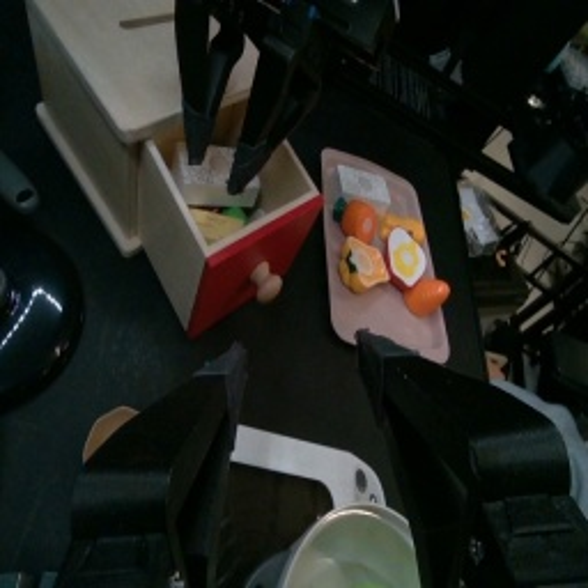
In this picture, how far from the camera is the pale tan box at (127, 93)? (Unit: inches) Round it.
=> The pale tan box at (127, 93) sits about 10 inches away.
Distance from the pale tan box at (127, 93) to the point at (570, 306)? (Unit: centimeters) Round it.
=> I get 186 centimeters.
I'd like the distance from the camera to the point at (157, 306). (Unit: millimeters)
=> Its depth is about 307 millimeters.
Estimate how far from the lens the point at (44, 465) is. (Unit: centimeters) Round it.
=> It's 24 centimeters away.
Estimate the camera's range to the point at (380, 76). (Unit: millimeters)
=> Looks like 651 millimeters.
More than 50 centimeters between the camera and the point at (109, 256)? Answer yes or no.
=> No.
